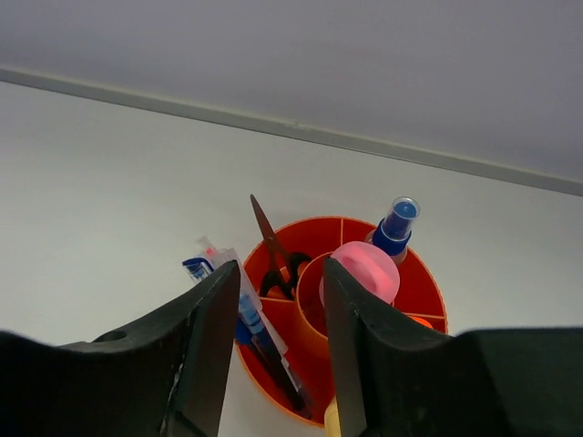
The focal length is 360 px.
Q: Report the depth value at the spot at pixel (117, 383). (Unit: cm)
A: 5.0 cm
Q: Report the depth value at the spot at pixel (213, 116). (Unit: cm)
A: 49.1 cm
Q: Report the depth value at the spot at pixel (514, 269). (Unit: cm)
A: 37.3 cm
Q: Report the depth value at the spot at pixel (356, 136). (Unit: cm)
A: 48.8 cm
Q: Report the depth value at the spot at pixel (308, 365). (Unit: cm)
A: 24.4 cm
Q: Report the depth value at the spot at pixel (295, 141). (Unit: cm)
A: 46.0 cm
